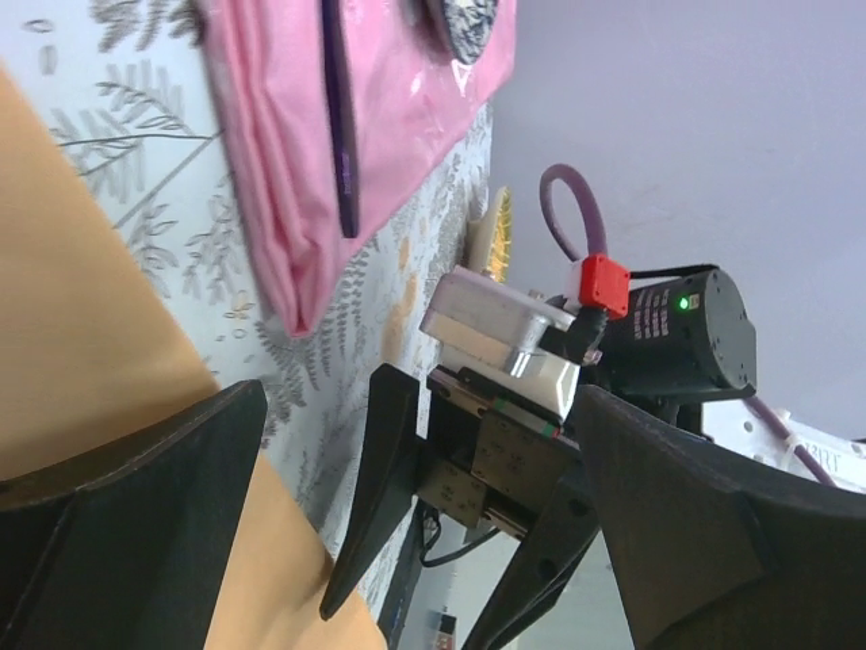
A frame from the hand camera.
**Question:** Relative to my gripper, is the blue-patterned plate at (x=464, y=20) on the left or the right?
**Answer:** right

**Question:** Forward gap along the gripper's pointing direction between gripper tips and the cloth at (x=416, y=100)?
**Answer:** 206 mm

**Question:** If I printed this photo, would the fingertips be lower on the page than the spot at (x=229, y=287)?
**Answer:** yes

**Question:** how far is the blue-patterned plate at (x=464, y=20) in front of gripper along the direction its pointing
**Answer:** 295 mm

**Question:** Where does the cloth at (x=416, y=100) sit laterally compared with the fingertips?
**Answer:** left: 3 mm

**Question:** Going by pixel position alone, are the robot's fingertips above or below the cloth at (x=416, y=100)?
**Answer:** below

